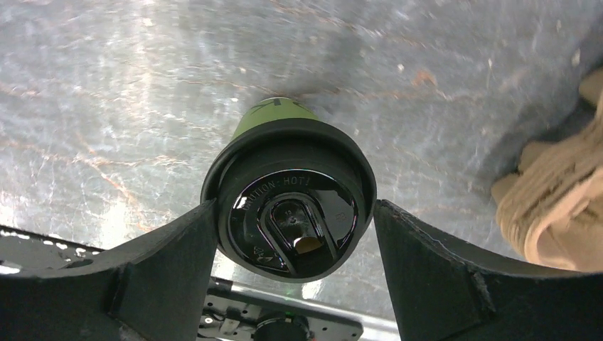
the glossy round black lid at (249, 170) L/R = left
